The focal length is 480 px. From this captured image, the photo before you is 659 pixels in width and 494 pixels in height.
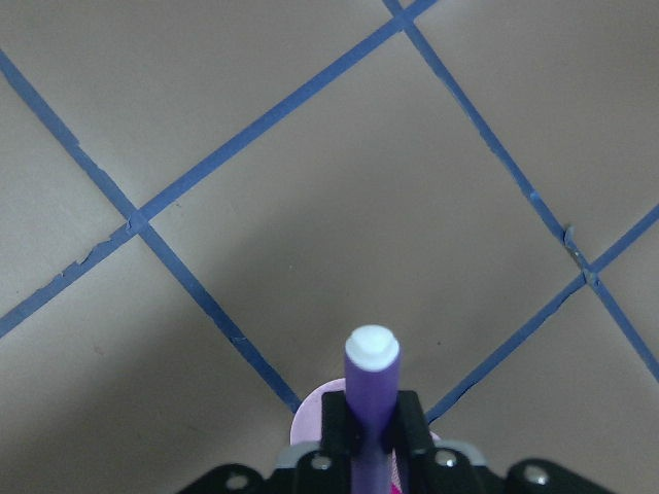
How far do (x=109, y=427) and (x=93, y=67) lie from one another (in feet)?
0.783

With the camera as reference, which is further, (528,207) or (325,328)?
(528,207)

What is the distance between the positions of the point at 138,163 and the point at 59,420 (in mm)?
177

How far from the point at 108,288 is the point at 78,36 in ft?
0.547

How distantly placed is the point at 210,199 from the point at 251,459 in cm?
18.4

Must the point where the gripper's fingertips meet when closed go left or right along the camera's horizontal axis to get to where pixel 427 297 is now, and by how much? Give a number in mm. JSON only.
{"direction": "right", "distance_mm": 59}

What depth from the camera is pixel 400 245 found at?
35.2 centimetres

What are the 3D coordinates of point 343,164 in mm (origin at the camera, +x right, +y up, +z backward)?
(8, 61, -344)

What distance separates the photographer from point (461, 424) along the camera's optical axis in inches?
14.23

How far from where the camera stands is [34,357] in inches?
12.15

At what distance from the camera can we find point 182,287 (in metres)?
0.325

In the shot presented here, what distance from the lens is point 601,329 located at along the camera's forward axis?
38.3cm

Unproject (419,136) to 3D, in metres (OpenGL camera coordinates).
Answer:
(0.065, 0.084, -0.354)

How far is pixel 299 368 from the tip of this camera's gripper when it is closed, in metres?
0.185

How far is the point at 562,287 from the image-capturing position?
376mm

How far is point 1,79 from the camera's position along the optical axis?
0.997 feet

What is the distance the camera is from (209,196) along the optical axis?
32.8 centimetres

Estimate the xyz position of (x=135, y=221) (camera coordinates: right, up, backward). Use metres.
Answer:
(-0.132, 0.018, -0.319)

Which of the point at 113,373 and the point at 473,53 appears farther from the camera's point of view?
the point at 473,53

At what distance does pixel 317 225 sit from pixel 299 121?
0.075 m

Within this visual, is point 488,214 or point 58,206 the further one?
point 488,214

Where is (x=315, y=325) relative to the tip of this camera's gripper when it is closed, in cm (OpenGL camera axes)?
(-2.4, 0.2, -18.1)

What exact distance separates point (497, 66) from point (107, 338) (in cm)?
34.3

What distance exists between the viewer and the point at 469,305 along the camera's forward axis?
0.362 metres

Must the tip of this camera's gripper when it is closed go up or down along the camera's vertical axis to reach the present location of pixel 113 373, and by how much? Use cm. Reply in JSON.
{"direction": "down", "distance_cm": 2.5}
